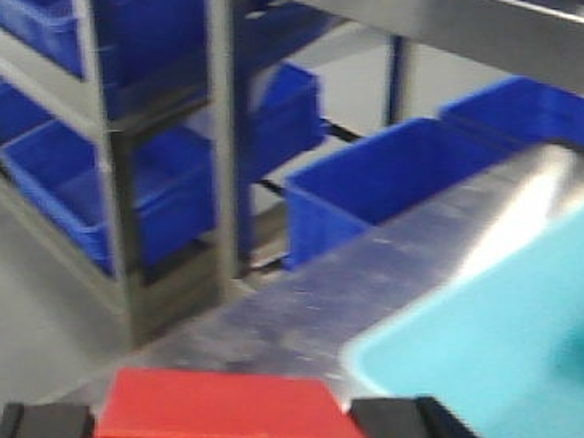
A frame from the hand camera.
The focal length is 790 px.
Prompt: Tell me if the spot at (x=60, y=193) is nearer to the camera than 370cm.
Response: yes

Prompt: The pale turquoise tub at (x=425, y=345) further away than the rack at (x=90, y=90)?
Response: no

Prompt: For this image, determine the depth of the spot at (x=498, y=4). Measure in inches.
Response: 25.4

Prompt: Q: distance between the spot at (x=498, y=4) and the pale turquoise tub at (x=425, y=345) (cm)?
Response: 37.0

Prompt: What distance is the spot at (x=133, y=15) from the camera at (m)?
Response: 1.184

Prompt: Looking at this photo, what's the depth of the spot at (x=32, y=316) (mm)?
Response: 1702

